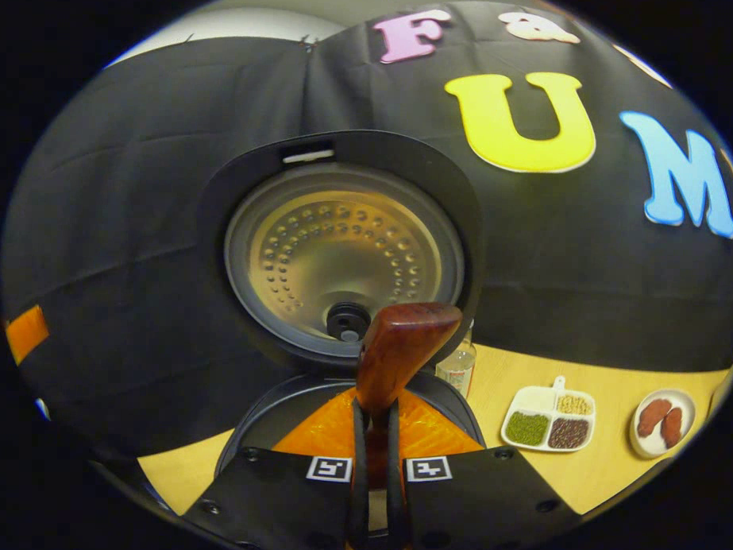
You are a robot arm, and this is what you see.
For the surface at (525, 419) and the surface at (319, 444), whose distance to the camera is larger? the surface at (525, 419)
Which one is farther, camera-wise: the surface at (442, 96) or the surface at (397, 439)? the surface at (442, 96)
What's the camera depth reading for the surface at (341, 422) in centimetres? 9.5 cm
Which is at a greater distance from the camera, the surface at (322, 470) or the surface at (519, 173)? the surface at (519, 173)
